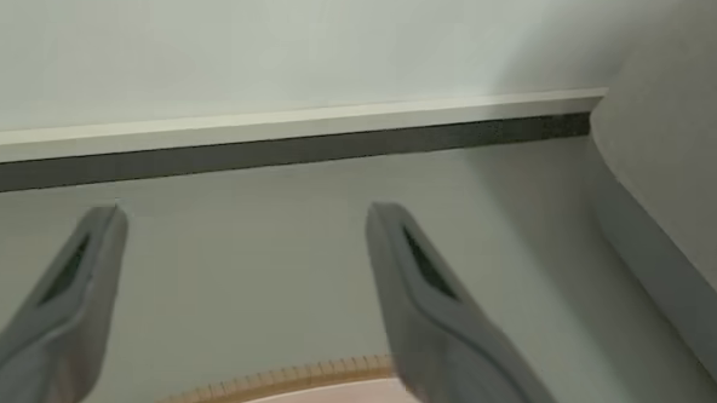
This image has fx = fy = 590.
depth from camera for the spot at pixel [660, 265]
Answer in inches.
21.8 inches
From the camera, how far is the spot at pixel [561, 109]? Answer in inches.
28.4 inches
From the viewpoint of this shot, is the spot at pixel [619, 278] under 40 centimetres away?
no
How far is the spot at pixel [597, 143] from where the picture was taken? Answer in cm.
58.7 centimetres
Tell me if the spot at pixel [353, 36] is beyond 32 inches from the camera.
no
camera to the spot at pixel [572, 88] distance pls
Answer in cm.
72.0 centimetres
